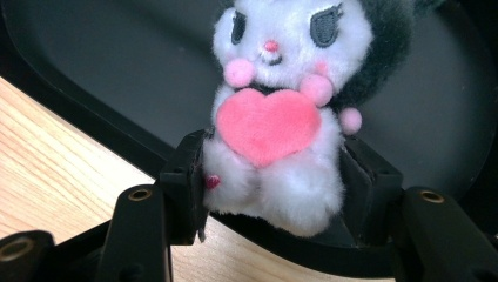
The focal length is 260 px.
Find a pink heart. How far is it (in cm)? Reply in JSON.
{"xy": [276, 118], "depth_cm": 7.6}
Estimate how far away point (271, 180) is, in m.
0.076
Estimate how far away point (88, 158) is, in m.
0.144
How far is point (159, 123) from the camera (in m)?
0.140
